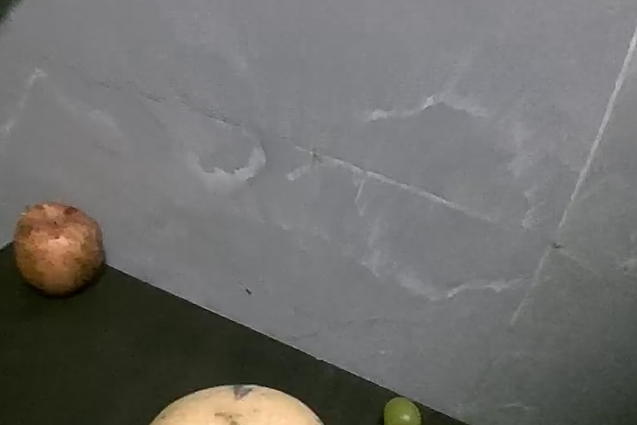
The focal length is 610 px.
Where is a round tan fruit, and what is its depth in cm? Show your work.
Pixel: (55, 240)
Opposite edges: (58, 203), (58, 296)
Span in the image = 296 - 203 = 93 px
Real span ~ 6.6 cm
Distance from the camera = focal length * real span / span in the image = 610 * 6.6 / 93 = 43.3 cm
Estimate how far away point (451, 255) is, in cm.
34.2
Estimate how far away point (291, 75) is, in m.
0.328
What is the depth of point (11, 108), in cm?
42.9
